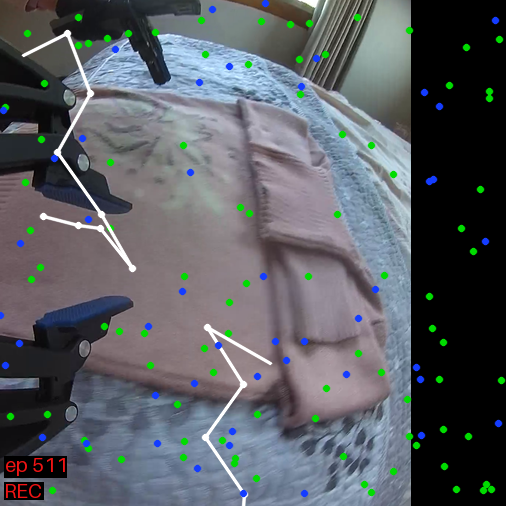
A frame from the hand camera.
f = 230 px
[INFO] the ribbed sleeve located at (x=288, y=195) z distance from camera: 26.4 centimetres
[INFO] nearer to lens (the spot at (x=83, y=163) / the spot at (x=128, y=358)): the spot at (x=83, y=163)
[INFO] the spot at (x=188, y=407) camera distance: 13.5 centimetres
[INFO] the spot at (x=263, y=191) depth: 25.7 centimetres
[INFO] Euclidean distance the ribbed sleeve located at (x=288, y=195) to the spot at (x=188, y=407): 25.2 centimetres
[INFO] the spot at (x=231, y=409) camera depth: 14.3 centimetres
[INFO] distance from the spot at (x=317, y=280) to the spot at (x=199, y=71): 53.5 centimetres
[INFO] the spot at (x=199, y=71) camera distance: 42.9 centimetres
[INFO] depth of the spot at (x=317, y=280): 23.1 centimetres
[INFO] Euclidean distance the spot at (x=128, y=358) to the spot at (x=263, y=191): 22.5 centimetres
